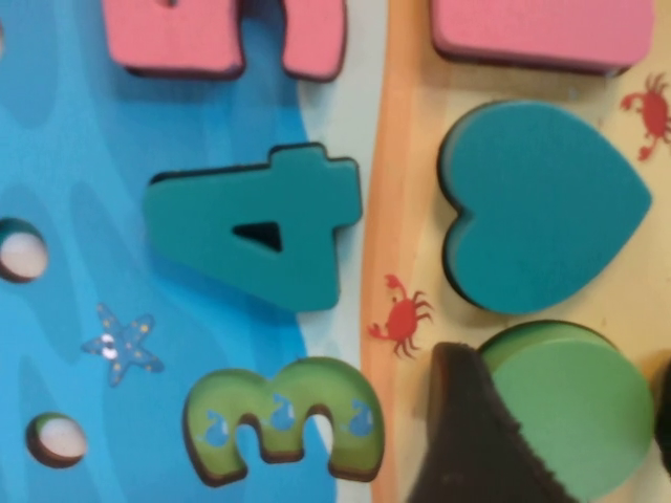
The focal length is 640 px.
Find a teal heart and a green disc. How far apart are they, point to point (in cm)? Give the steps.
Teal heart: at (535, 204), depth ≈ 11.1 cm
Green disc: at (571, 414), depth ≈ 11.8 cm
Offset in the image plane ≈ 3.9 cm
Depth offset = 11.8 − 11.1 = 0.7 cm
Straight-line distance = √(offset in the image plane² + depth offset²) = √(3.9² + 0.7²) = 4.0 cm
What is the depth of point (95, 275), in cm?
12.6
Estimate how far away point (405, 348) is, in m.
0.125
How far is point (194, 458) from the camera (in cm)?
13.4
